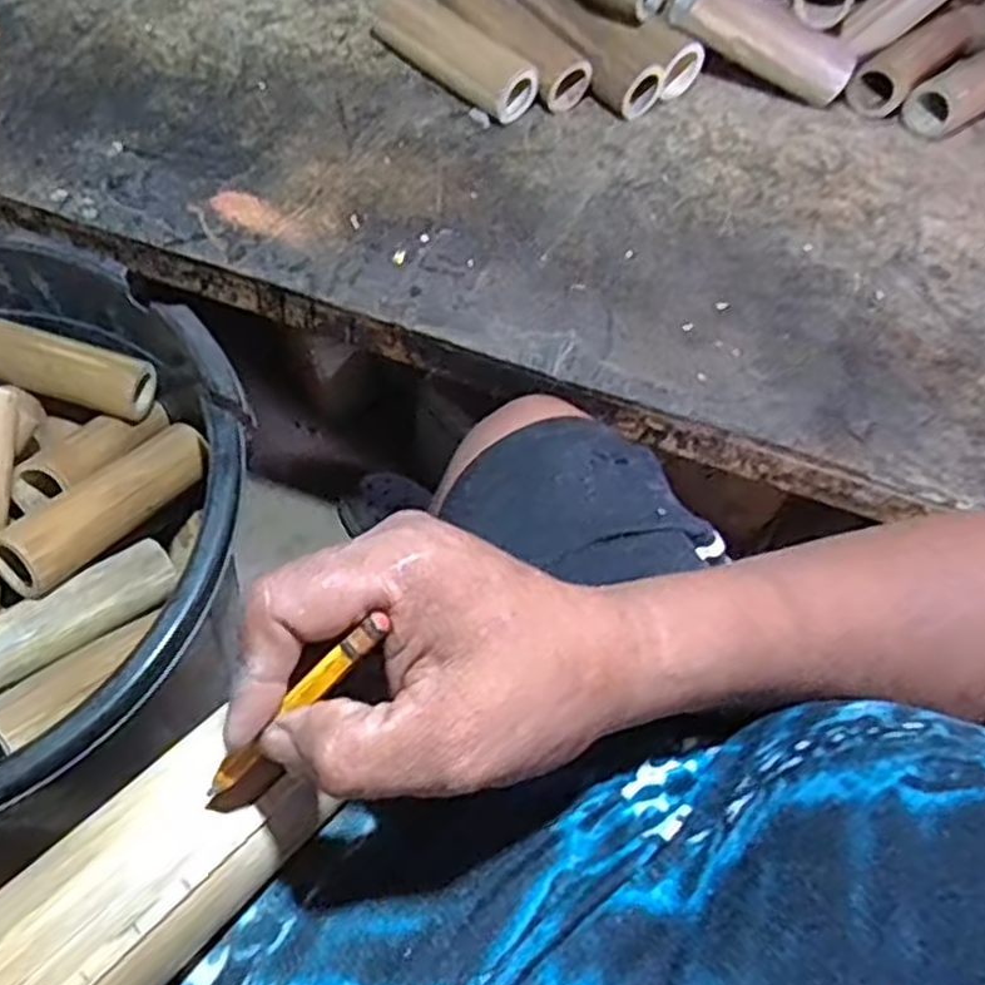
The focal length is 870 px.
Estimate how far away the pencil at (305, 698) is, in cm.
25.3
